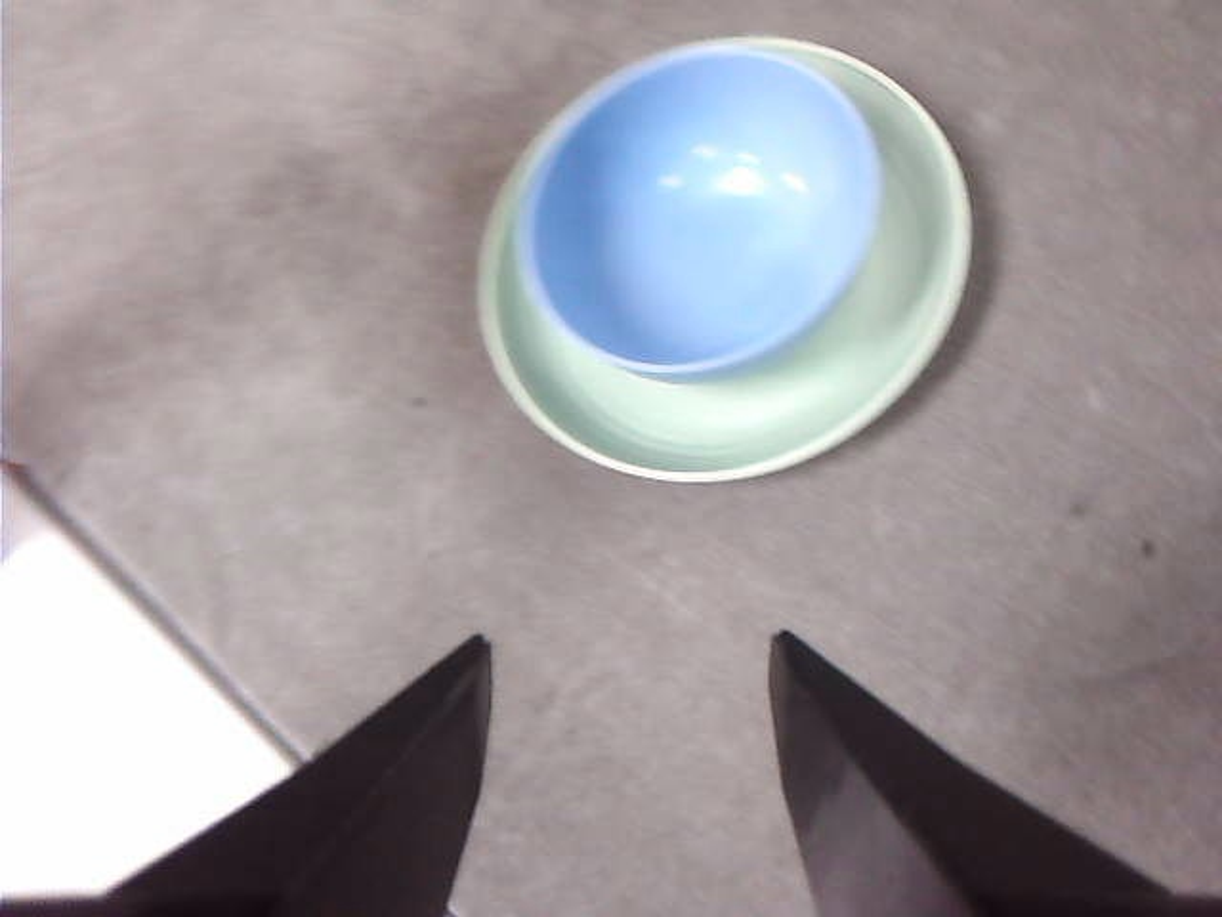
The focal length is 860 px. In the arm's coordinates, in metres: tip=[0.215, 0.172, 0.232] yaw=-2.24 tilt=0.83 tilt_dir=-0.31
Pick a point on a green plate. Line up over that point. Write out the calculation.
Green plate: at (757, 421)
Going straight down, the gripper lands at: (831, 758)
Error right in the picture ~ -0.017 m
Error up in the picture ~ 0.127 m
Picture right, in the arm's axes = (cos(yaw), sin(yaw)) = (cos(-2.24), sin(-2.24)) = (-0.620, -0.784)
Picture up, in the arm's axes = (-sin(yaw), cos(yaw)) = (0.784, -0.620)
Move = error right * picture right + error up * picture up = -0.017 * (-0.620, -0.784) + 0.127 * (0.784, -0.620) = (0.110, -0.065) m
Target = tip + move = (0.215, 0.172) + (0.110, -0.065) = (0.325, 0.107) m
Length of the move = sqrt(0.110**2 + (-0.065)**2) = 0.128 m
Lined up already (within 0.02 m)? 0.128 >= 0.02, so no
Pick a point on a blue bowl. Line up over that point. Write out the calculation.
Blue bowl: at (697, 211)
Going straight down, the gripper lands at: (831, 758)
Error right in the picture ~ -0.037 m
Error up in the picture ~ 0.228 m
Picture right, in the arm's axes = (cos(yaw), sin(yaw)) = (cos(-2.24), sin(-2.24)) = (-0.620, -0.784)
Picture up, in the arm's axes = (-sin(yaw), cos(yaw)) = (0.784, -0.620)
Move = error right * picture right + error up * picture up = -0.037 * (-0.620, -0.784) + 0.228 * (0.784, -0.620) = (0.202, -0.112) m
Target = tip + move = (0.215, 0.172) + (0.202, -0.112) = (0.417, 0.060) m
Length of the move = sqrt(0.202**2 + (-0.112)**2) = 0.231 m
Lined up already (within 0.02 m)? 0.231 >= 0.02, so no
